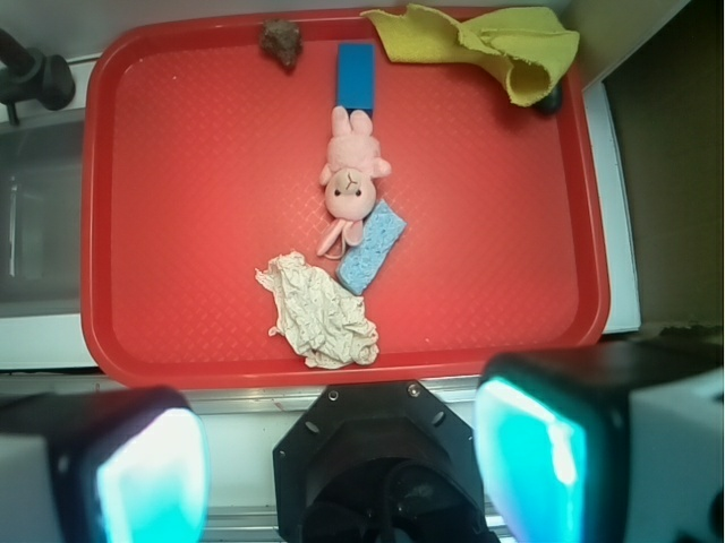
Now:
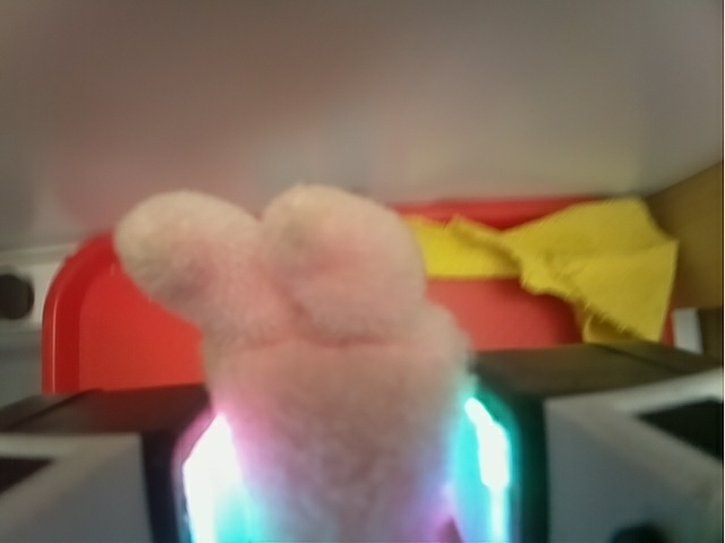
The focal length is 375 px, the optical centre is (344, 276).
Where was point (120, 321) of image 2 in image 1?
[150, 95]
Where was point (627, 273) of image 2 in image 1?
[539, 46]
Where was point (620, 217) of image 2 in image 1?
[537, 16]
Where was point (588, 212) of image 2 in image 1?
[512, 9]
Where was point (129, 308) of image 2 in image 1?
[158, 85]
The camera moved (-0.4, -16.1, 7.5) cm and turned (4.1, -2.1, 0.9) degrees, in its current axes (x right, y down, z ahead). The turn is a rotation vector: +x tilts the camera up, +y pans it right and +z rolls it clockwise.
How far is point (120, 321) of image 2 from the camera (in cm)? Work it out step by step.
Same point in image 1: (150, 95)
Lens distortion: too large to triangulate
Depth ~ 24.8 cm
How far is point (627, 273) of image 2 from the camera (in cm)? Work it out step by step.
Same point in image 1: (539, 46)
Lens distortion: too large to triangulate
Depth ~ 20.7 cm
